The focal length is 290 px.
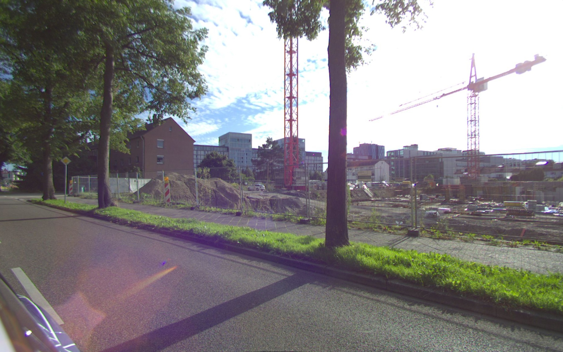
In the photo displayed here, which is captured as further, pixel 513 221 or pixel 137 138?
pixel 137 138

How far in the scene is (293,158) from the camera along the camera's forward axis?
5789 centimetres

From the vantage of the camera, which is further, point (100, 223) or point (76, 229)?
point (100, 223)

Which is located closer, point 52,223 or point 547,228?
point 52,223

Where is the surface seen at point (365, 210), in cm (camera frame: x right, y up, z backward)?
(1131, -440, -3730)

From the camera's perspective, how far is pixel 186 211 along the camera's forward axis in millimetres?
13671

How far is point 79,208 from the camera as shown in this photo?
15343 millimetres

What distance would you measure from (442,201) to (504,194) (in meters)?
11.2

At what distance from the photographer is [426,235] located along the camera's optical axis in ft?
79.3

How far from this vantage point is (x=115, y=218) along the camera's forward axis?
11476 millimetres

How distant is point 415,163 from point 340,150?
3.38 metres

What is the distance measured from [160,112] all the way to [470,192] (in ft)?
261

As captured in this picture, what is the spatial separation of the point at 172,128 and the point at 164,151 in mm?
4377

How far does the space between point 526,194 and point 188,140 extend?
6749 cm

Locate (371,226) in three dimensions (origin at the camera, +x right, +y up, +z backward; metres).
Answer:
(9.34, -4.91, -28.90)

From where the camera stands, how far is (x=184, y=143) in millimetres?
54623

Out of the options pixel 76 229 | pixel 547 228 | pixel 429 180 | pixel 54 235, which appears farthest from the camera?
pixel 547 228

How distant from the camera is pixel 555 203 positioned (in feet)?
166

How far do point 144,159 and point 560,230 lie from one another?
51.6 m

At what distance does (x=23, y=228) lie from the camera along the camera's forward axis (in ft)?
30.7

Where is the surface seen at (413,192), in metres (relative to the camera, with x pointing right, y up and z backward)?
(3.84, -0.48, -8.23)

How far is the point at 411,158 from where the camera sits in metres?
7.76

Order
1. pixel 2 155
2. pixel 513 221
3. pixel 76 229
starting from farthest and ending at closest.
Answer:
1. pixel 2 155
2. pixel 513 221
3. pixel 76 229
